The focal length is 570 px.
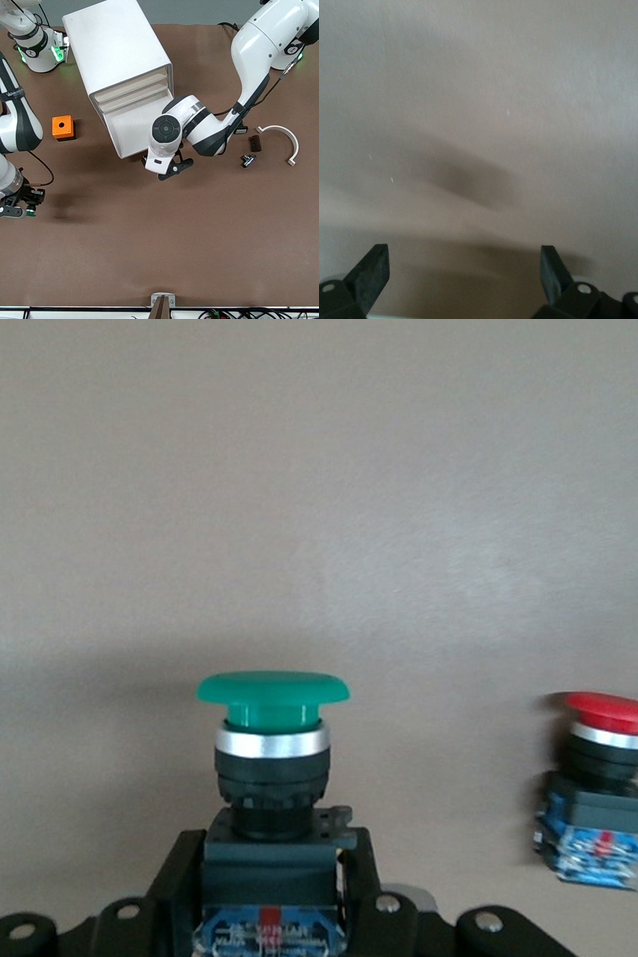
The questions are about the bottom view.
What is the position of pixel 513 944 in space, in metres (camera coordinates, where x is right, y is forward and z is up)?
(0.035, 0.100, -0.055)

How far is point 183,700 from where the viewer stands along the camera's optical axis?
0.824 ft

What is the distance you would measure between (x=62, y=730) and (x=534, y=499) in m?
0.232

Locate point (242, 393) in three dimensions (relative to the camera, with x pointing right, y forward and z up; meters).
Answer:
(-0.033, 0.248, 0.106)

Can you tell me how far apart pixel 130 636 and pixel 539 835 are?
0.202m

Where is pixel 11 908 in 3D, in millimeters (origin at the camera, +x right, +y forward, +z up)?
(-140, 251, -122)

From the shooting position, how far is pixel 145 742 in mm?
251

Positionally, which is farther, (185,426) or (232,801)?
(185,426)

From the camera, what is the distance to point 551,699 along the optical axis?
25.5 cm

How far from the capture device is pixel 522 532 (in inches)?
9.96

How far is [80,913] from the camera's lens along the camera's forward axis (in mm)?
252

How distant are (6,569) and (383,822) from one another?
201 millimetres

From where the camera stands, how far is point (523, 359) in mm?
251

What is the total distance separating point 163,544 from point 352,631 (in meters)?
0.091

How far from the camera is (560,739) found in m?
0.256

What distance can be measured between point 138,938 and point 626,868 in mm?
207

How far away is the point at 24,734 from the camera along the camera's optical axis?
0.819ft

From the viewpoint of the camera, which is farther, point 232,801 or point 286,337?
point 286,337

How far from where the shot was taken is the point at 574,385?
25.2cm

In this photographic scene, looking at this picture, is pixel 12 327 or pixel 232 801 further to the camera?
pixel 12 327

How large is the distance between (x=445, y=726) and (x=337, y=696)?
0.126 m
